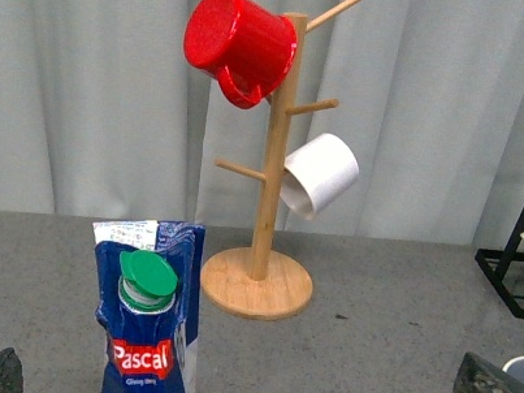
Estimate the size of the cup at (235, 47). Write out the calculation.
Real size ≈ 9.3 cm
Opposite edges: (187, 22), (285, 74)
Size in pixels = √((285 - 187)² + (74 - 22)²) = 111 px
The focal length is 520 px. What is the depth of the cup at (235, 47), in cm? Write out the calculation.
Depth = focal length · real size / size in pixels = 520 · 9.3 / 111 = 43.6 cm
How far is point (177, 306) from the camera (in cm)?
27.6
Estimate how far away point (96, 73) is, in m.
0.62
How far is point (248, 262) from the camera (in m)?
0.63
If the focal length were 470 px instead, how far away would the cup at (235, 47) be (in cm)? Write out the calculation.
Depth = focal length · real size / size in pixels = 470 · 9.3 / 111 = 39.4 cm
